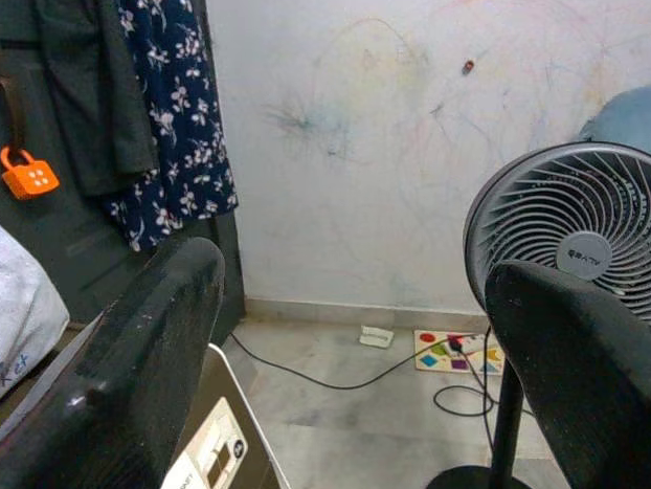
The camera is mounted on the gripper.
[request] Is point <242, 202> nearer the camera than point <338, 8> is? Write 1 for yes and 0 for no.
[reply] 0
[request] Point <526, 336> is how far from the camera?
[reply] roughly 85 millimetres
[request] Depth estimate for point <93, 110>, please.
[reply] roughly 742 millimetres
[request] Could you estimate how far point <402, 42> is from the camera?
[reply] roughly 1149 millimetres
[request] Any idea how far point <22, 365> is from point <338, 8>?
[reply] roughly 1134 millimetres
[request] Is the gap between the camera and point <224, 438> smaller than 600 millimetres? Write 1 for yes and 0 for no.
[reply] 1
[request] Point <224, 438> from point <93, 110>, distance?
[reply] roughly 654 millimetres
[request] Range to point <22, 365>?
[reply] roughly 310 millimetres
